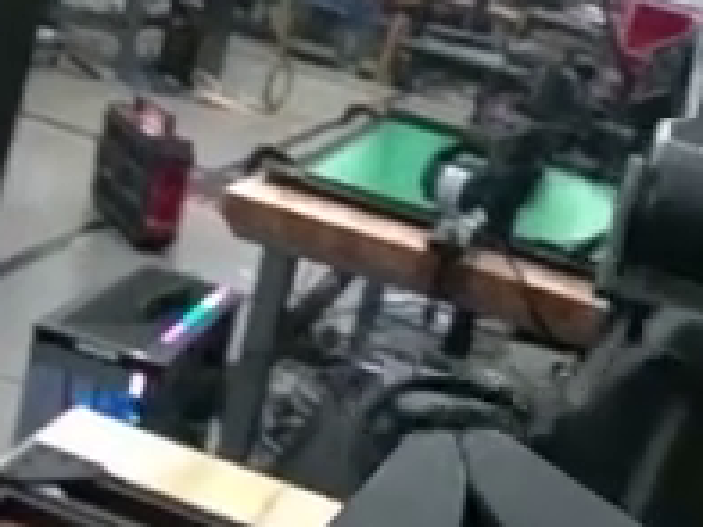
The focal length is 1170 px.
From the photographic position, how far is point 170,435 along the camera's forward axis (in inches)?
80.73

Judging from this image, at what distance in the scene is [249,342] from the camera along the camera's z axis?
202.2 centimetres

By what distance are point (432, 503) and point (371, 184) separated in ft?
6.484

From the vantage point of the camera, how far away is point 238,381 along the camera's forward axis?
2056 millimetres

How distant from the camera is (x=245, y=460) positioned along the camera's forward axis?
212.3 cm

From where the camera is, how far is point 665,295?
0.429m

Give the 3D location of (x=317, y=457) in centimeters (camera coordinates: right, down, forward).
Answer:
(-6.9, 39.7, 237.8)

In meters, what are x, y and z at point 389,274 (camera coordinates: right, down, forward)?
(0.059, 0.017, 1.805)

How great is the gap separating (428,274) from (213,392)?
0.541 m

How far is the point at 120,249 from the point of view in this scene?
13.564ft

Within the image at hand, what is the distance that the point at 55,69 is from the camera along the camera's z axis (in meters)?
5.973

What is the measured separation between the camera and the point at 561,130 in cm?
193.0

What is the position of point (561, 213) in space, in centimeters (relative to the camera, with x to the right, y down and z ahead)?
(37.6, -8.9, 208.1)

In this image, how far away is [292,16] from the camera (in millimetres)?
5789
